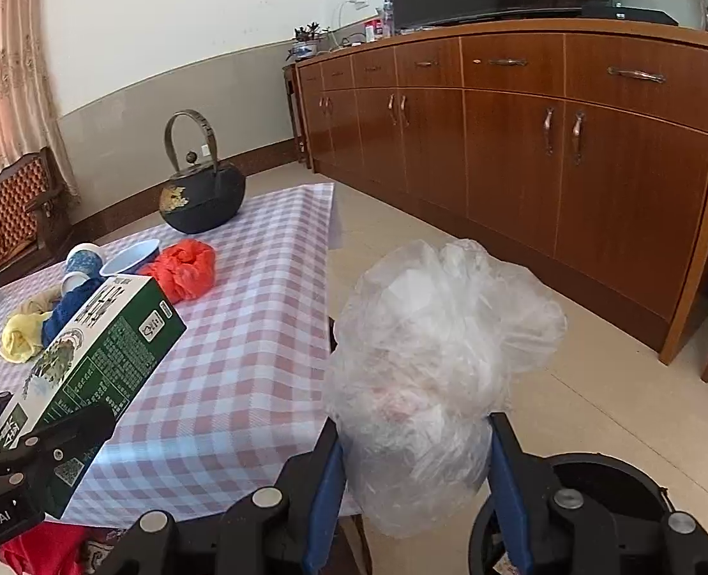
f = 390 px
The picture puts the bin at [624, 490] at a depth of 337mm.
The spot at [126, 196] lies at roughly 2509mm from the camera.
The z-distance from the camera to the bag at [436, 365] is 98mm.
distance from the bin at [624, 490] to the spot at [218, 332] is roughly 481mm
